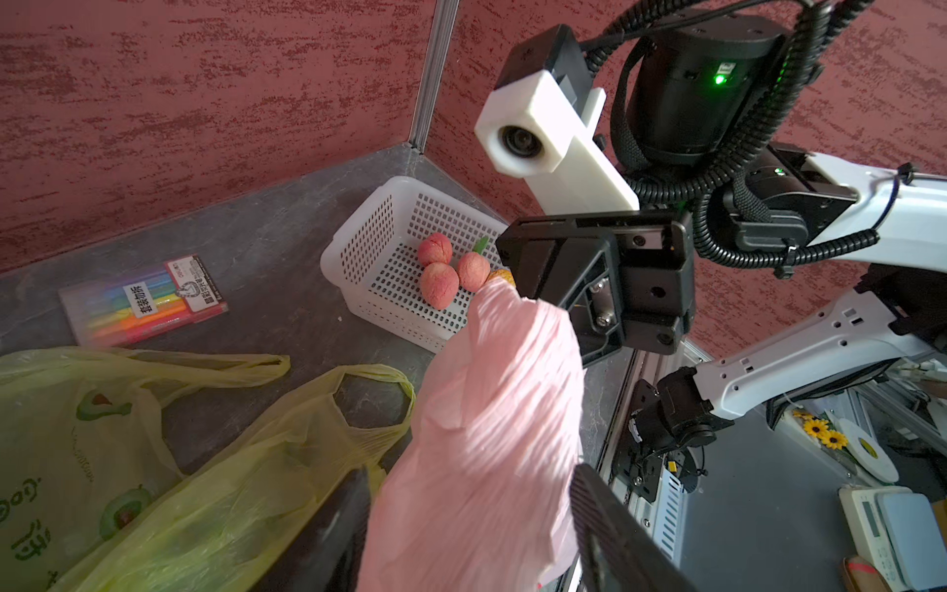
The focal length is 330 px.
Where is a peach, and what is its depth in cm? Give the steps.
Location: (439, 282)
Opposite edges: (428, 303), (449, 266)
Apparent span = √((449 - 428)² + (303 - 266)²) = 43 px
Real span ≈ 6.5 cm
Depth = focal length × real span / apparent span = 330 × 6.5 / 43 = 49.9 cm
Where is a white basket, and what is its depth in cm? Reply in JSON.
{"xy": [370, 264], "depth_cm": 55.1}
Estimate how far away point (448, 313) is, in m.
0.569
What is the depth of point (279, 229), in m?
0.555
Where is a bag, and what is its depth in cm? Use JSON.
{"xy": [208, 537], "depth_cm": 30.0}
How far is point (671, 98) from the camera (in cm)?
17.5
